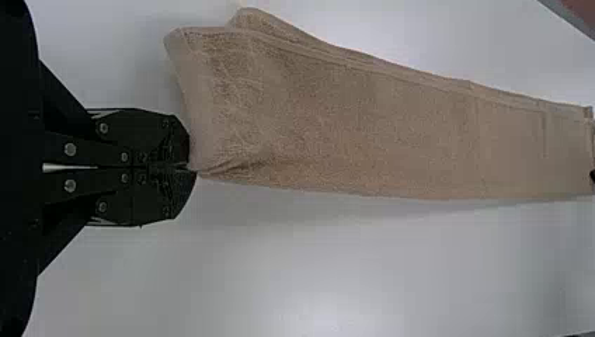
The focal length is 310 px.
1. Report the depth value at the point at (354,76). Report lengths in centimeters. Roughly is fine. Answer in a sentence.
The range from the camera to the point at (354,76) is 32 centimeters.
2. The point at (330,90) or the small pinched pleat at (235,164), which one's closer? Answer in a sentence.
For the small pinched pleat at (235,164) versus the point at (330,90), closer to the camera is the small pinched pleat at (235,164).
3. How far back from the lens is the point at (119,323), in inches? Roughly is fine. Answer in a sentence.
Looking through the camera, the point at (119,323) is about 9 inches away.
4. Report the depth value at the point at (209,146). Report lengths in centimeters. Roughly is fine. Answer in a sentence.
From the lens, the point at (209,146) is about 23 centimeters away.
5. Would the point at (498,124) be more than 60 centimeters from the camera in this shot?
No.
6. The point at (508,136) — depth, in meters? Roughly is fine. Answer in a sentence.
The point at (508,136) appears at a camera distance of 0.46 meters.
